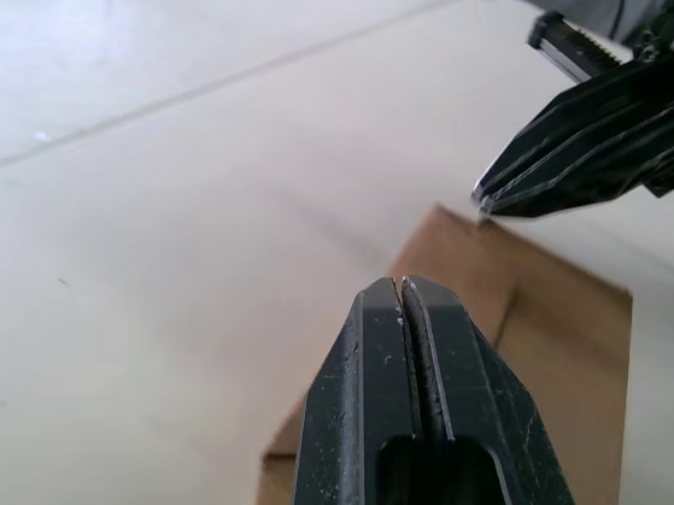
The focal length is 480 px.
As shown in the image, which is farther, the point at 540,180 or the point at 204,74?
the point at 204,74

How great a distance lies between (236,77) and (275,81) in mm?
24

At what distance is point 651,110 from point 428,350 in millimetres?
115

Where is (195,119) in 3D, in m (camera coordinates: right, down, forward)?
(-0.078, -0.074, 0.267)

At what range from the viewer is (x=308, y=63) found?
1.092 ft

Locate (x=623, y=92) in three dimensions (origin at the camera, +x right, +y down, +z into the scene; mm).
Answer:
(84, -47, 135)

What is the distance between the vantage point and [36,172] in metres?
0.221

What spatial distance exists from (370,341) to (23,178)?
21.4cm

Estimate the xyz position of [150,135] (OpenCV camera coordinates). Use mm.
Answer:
(-97, -61, 251)

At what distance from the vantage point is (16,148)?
229mm

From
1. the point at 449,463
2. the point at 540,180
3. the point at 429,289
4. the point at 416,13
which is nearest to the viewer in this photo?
the point at 449,463

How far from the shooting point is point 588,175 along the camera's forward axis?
0.125m

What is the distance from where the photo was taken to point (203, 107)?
275 millimetres

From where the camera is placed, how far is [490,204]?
0.438 feet

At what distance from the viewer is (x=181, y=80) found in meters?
0.289

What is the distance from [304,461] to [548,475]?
0.029 m

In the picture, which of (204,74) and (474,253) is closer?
(474,253)

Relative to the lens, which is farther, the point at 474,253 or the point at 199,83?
the point at 199,83

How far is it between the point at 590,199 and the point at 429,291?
7.6 centimetres

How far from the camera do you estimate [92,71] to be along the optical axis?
27.8cm

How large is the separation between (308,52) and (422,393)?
326 mm

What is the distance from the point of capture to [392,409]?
0.060 metres

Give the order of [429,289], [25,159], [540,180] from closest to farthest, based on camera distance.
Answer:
[429,289]
[540,180]
[25,159]
